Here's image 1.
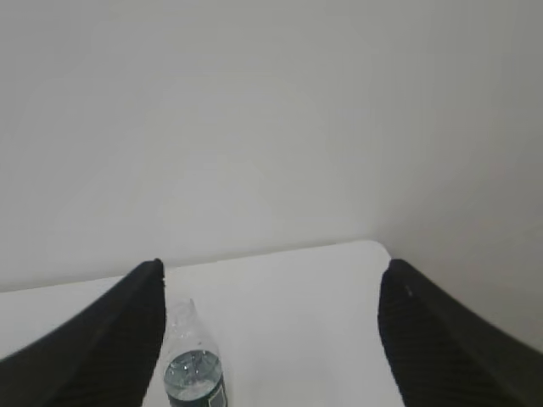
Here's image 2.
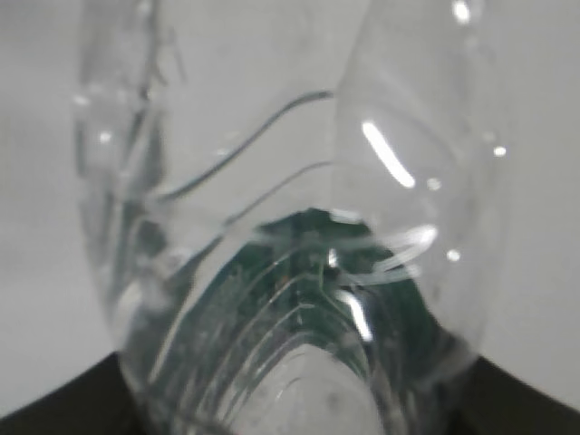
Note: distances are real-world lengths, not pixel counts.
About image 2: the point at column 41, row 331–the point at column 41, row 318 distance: 0.9 centimeters
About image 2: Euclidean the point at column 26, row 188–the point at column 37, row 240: 3.0 centimeters
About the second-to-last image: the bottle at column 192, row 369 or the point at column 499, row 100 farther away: the point at column 499, row 100
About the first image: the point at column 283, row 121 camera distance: 58.1 centimeters
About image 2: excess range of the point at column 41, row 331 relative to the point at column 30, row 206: 3.4 centimeters
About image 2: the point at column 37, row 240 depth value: 22.5 centimeters
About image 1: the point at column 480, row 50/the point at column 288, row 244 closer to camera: the point at column 480, row 50
